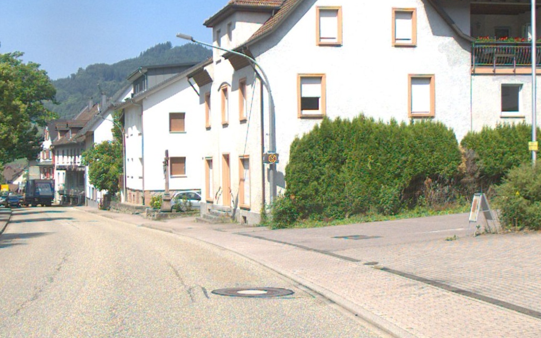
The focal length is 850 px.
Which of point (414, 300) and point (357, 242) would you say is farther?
point (357, 242)

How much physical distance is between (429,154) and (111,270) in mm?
18453

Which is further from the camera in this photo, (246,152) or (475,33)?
(475,33)

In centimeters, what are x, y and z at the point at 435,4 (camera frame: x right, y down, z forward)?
(708, -674, 3725)

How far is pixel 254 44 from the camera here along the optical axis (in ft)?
115

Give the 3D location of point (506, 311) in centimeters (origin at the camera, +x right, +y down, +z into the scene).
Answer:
(262, 151, 965)

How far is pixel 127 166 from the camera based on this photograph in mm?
68182

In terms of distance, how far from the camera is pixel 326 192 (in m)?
31.0

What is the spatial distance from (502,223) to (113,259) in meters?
9.05

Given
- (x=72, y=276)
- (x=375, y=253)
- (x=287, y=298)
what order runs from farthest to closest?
(x=375, y=253)
(x=72, y=276)
(x=287, y=298)

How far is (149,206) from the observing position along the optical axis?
5905 centimetres

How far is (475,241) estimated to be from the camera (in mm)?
18306

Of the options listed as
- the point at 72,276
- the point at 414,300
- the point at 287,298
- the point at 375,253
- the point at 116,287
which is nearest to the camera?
the point at 414,300

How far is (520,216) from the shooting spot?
65.8ft

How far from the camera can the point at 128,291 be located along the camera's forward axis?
42.2ft

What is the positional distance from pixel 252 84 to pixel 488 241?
19293 millimetres

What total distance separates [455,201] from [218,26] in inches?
605

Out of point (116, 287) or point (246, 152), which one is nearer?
point (116, 287)

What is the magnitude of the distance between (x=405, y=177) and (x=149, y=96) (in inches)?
1216

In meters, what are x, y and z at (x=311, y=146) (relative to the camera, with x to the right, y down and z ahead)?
(1.45, -0.79, 30.99)

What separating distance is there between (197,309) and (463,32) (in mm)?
29365

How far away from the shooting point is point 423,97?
3755 centimetres

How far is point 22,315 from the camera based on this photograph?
1042 centimetres
